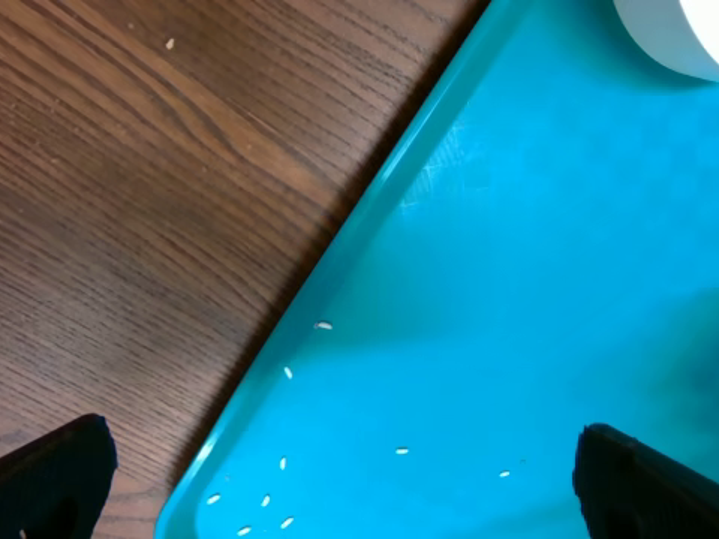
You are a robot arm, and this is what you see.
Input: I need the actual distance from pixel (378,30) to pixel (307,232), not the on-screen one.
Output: 0.079 meters
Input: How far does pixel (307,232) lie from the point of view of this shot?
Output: 0.194 meters
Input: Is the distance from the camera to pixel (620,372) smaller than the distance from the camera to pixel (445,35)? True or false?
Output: False
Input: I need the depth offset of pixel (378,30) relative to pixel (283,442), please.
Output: -0.041 meters
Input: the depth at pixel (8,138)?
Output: 0.167 meters
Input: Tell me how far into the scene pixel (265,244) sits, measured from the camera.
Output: 0.193 meters
